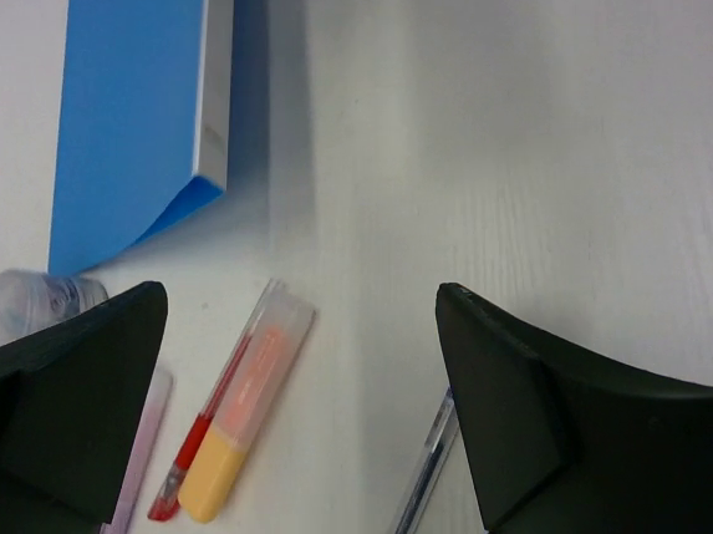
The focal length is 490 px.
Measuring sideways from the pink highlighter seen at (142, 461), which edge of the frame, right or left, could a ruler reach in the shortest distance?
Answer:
left
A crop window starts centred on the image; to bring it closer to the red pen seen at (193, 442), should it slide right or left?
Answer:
left
